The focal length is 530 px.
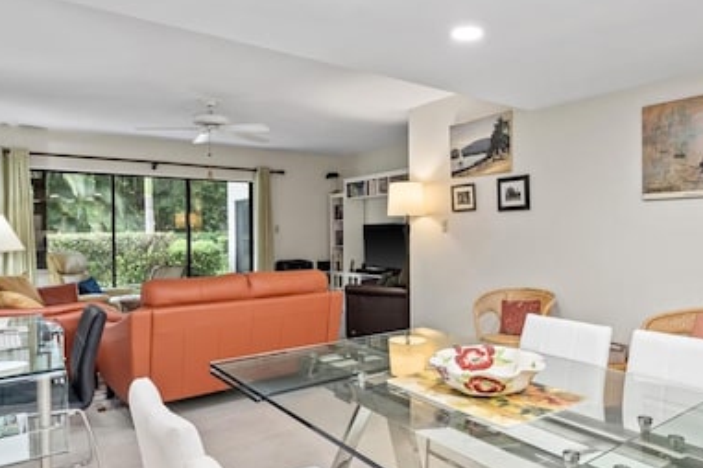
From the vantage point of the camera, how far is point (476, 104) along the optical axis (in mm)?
4670

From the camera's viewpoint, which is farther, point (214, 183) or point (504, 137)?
point (214, 183)

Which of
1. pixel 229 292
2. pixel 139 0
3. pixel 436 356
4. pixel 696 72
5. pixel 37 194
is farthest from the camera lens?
pixel 37 194

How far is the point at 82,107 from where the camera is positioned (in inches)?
227

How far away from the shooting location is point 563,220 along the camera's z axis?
3890mm

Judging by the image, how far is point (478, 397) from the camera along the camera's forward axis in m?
1.70

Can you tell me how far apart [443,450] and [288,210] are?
7.29 m

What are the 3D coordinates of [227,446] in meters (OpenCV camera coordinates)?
(-0.67, 1.21, 3.09)

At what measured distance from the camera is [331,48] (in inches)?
117

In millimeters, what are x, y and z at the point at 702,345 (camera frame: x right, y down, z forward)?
(1345, 428, 1827)

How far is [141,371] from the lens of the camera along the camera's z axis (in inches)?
138

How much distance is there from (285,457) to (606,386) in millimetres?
1801

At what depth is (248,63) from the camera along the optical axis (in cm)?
412

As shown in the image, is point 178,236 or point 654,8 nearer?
point 654,8

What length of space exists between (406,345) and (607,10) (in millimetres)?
1753

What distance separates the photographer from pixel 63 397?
117 inches

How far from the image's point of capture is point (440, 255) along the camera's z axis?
506 cm

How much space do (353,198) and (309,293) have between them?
13.1ft

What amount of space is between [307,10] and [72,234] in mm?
5892

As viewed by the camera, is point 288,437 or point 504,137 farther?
point 504,137

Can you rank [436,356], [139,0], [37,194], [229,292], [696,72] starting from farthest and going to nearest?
1. [37,194]
2. [229,292]
3. [696,72]
4. [139,0]
5. [436,356]

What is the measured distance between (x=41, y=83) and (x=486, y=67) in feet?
12.5

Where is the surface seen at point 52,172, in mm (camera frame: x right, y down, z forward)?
(-3594, -747, 7183)
